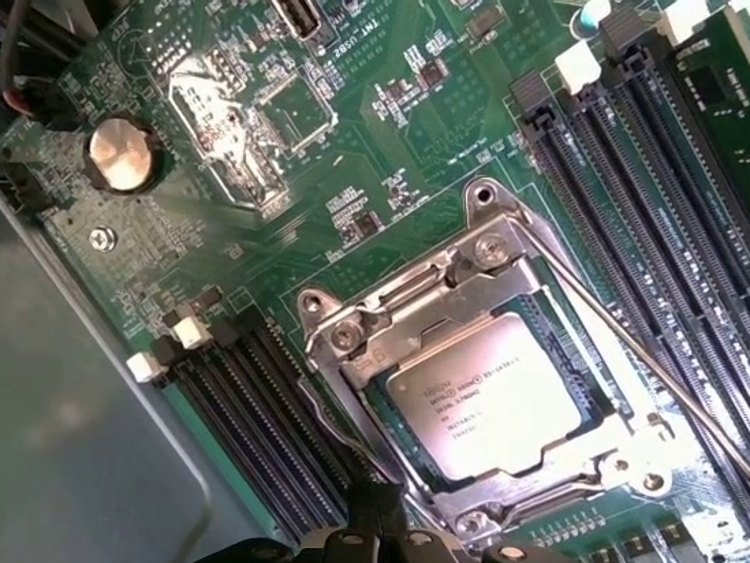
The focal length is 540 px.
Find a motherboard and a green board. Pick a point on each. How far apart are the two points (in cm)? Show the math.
Motherboard: pixel (437, 246), depth ≈ 14.7 cm
Green board: pixel (368, 123), depth ≈ 14.1 cm
Offset in the image plane ≈ 3.7 cm
Depth offset = 14.7 - 14.1 = 0.6 cm
Distance = √(offset in the image plane² + depth offset²) = √(3.7² + 0.6²) = 3.7 cm
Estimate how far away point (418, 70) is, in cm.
13.4
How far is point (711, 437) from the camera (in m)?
0.144
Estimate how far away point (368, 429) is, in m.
0.166
